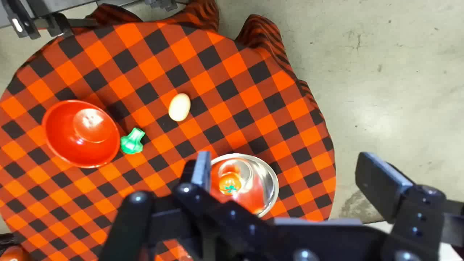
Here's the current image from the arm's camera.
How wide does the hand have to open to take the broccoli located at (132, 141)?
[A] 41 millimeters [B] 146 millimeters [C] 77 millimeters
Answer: A
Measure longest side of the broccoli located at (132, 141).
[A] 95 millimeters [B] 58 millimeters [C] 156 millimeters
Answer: B
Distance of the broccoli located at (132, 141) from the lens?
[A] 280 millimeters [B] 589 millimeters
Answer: B
